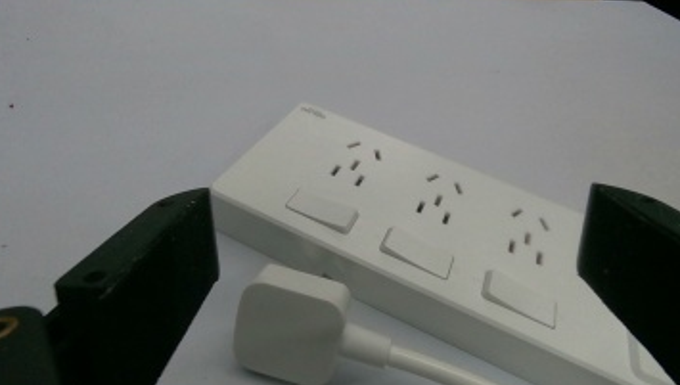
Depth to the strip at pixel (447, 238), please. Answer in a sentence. Measured from the camera, the strip at pixel (447, 238) is 18.1 cm away.
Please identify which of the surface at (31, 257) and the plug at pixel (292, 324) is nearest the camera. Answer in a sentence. Of the surface at (31, 257) and the plug at pixel (292, 324), the camera is closer to the plug at pixel (292, 324).
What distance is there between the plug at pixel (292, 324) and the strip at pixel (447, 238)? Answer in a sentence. The segment joining the plug at pixel (292, 324) and the strip at pixel (447, 238) has a length of 7.8 cm.
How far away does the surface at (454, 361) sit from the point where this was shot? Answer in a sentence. Measured from the camera, the surface at (454, 361) is 16.6 cm away.
